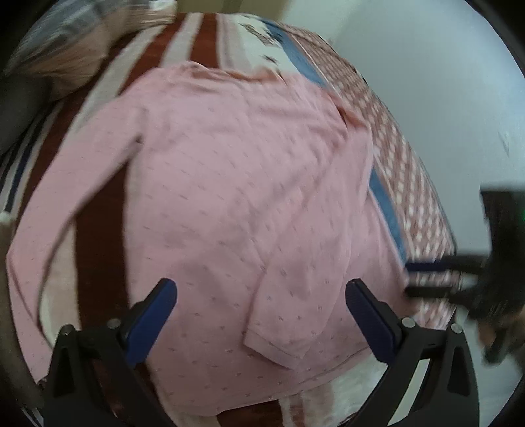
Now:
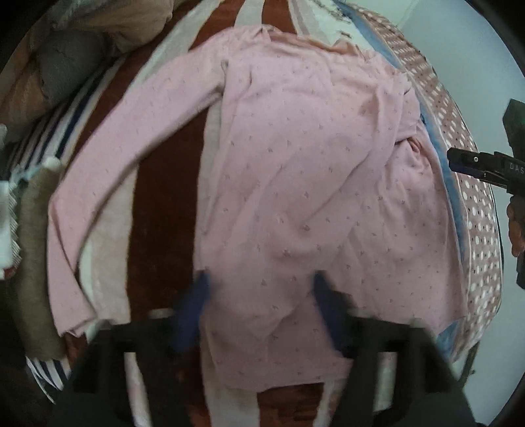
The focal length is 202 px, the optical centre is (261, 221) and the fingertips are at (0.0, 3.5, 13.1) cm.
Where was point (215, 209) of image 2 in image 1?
[140, 259]
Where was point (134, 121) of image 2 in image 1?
[69, 177]
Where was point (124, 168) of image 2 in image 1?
[64, 225]
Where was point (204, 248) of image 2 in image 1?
[136, 294]
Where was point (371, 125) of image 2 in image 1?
[290, 153]
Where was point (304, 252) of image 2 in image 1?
[236, 281]
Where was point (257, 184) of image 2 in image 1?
[177, 230]
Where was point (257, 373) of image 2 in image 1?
[207, 399]
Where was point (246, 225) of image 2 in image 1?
[172, 269]
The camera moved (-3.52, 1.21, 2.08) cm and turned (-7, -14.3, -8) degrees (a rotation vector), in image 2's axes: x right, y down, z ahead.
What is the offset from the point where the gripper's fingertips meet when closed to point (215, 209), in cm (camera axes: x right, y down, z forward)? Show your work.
In image 1: (140, 259)
Lens distortion: too large to triangulate
Depth by eye ≈ 18.4 cm
Right of the camera = (x - centre x) × depth / focal length = (215 - 261) × 18.4 / 202 = -4.2 cm
Down from the camera = (y - centre y) × depth / focal length = (209 - 221) × 18.4 / 202 = -1.1 cm
From the fingertips = (right, down, depth) - fingertips = (-4.2, -1.1, 18.4) - (0.0, 3.5, 13.1) = (-4.2, -4.6, 5.3) cm
Would closing now pinch that exact spot? no
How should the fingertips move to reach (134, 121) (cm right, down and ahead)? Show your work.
In image 1: (69, 177)
Lens distortion: too large to triangulate
Depth by eye ≈ 20.2 cm
Right of the camera ≈ -16.7 cm
Down from the camera ≈ -13.0 cm
From the fingertips = (right, down, depth) - fingertips = (-16.7, -13.0, 20.2) - (0.0, 3.5, 13.1) = (-16.7, -16.5, 7.1) cm
Would closing now pinch that exact spot? no
